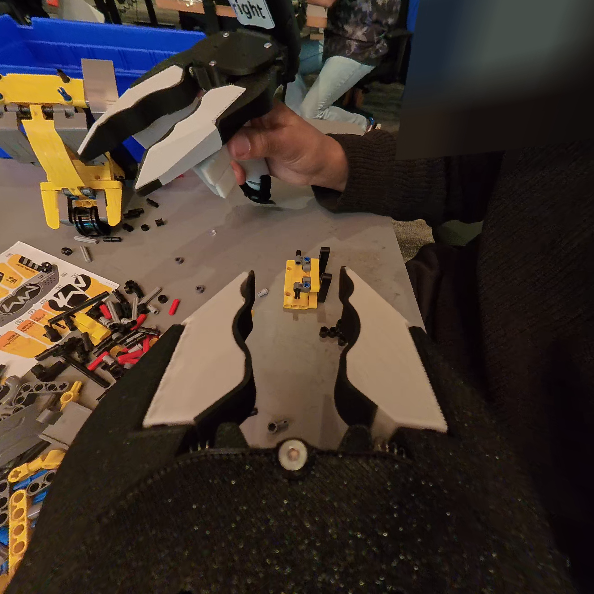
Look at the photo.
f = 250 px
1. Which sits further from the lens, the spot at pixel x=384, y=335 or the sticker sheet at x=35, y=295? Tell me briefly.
My answer is the sticker sheet at x=35, y=295.
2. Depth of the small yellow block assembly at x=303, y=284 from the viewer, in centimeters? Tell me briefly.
23 cm.
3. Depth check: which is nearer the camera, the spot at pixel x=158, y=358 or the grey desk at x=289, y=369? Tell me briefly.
It's the spot at pixel x=158, y=358.
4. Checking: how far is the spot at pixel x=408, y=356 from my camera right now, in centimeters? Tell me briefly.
Depth: 8 cm.
